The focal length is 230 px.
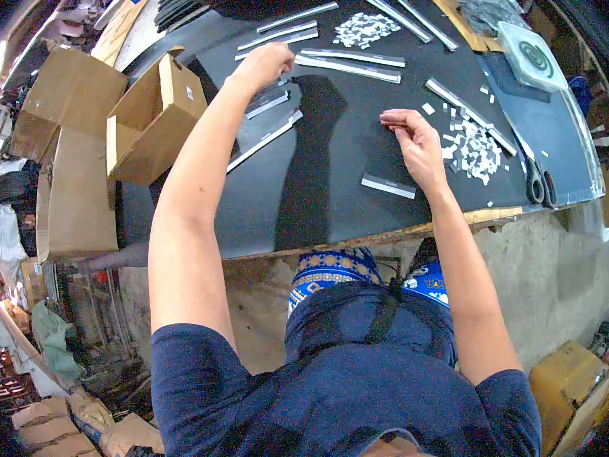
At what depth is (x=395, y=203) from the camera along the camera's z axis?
0.334 metres

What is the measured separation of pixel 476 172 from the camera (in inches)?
11.51

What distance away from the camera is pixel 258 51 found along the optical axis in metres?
0.278

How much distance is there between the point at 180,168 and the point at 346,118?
270 mm

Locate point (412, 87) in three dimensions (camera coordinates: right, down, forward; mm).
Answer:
(190, -246, 321)

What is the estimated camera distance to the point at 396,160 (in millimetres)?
331

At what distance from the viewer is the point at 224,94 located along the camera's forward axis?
0.264 metres

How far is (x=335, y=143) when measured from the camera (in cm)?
36.0

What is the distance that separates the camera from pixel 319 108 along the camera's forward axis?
36.8cm

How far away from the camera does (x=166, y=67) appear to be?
1.086ft

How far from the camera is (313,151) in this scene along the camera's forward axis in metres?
0.370

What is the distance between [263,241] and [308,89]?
0.287m

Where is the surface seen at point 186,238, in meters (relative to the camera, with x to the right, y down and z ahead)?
(-0.119, 0.011, 0.215)

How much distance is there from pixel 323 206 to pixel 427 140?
7.37 inches

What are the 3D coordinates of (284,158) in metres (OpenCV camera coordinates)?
(-0.035, -0.119, 0.385)

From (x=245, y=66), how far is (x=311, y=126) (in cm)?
15.3
